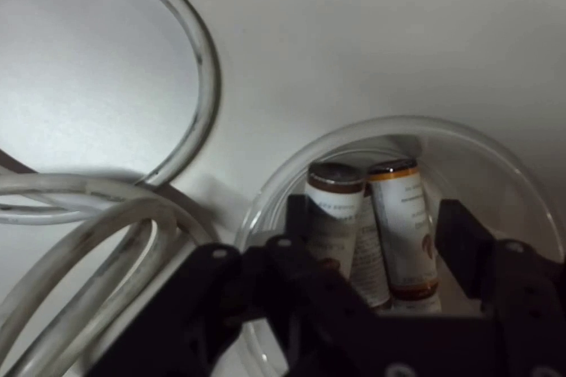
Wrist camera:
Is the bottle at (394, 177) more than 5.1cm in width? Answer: No
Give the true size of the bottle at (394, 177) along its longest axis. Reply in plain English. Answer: Probably 6.0cm.
